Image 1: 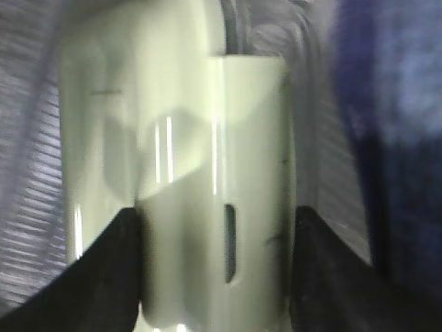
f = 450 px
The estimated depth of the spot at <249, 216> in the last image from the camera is 0.097 meters.
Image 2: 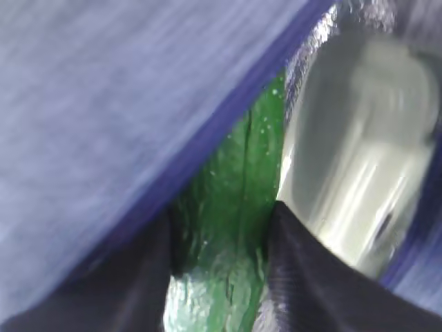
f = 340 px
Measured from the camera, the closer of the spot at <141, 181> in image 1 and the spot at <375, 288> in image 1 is the spot at <375, 288> in image 1.
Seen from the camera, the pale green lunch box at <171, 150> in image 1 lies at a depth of 0.101 meters.
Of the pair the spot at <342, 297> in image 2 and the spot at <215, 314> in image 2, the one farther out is the spot at <215, 314> in image 2.
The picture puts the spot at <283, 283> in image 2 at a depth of 0.096 meters.
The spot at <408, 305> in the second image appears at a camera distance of 0.063 meters.
